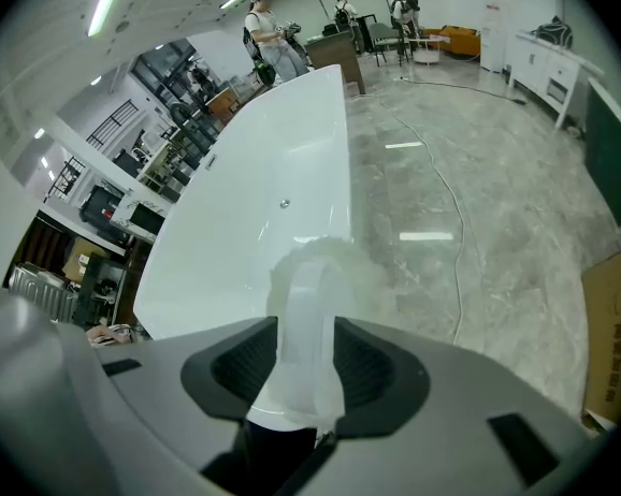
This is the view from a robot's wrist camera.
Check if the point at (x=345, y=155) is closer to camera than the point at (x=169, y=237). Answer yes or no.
yes

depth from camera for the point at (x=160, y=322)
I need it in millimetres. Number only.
402

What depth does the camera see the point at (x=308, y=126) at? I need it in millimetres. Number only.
970

